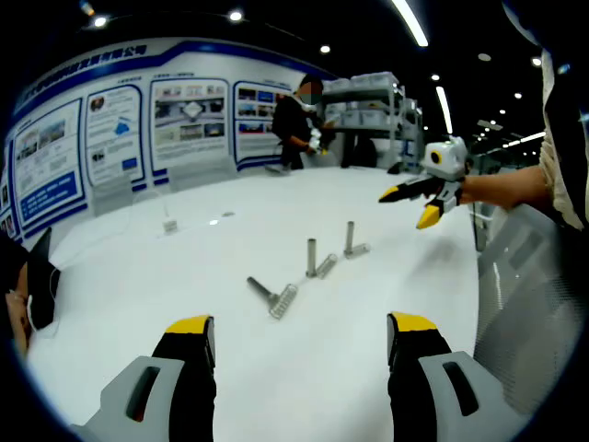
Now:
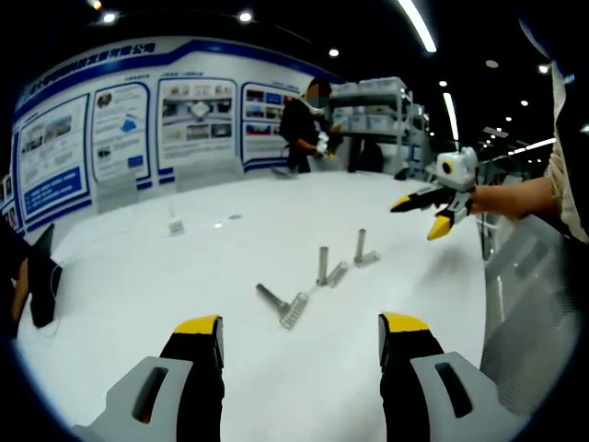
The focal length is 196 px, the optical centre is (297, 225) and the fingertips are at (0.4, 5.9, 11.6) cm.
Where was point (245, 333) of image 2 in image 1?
[236, 326]
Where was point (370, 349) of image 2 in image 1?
[371, 345]
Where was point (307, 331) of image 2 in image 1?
[298, 321]
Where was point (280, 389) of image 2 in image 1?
[271, 379]
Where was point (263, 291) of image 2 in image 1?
[254, 283]
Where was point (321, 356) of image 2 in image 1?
[311, 346]
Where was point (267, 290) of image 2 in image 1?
[257, 282]
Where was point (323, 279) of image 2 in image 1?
[312, 271]
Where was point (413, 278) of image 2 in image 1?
[405, 269]
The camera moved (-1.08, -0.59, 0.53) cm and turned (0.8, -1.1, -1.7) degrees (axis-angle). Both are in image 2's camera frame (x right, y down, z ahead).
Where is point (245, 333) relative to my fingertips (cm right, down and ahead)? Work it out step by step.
Match in image 1: (236, 326)
Lens distortion: too large to triangulate
Depth ≈ 18.5 cm
Right of the camera ≈ -5.7 cm
Down from the camera ≈ 11.8 cm
Offset = (right, down, depth) - fingertips = (-5.7, 11.8, 18.5) - (0.4, 5.9, 11.6) = (-6.1, 5.9, 6.9) cm
Between the fingers? no
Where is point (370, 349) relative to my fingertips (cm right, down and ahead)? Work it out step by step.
Match in image 1: (371, 345)
Lens distortion: too large to triangulate
Depth ≈ 16.3 cm
Right of the camera ≈ 7.6 cm
Down from the camera ≈ 12.8 cm
Offset = (right, down, depth) - fingertips = (7.6, 12.8, 16.3) - (0.4, 5.9, 11.6) = (7.2, 6.9, 4.7) cm
Between the fingers? no
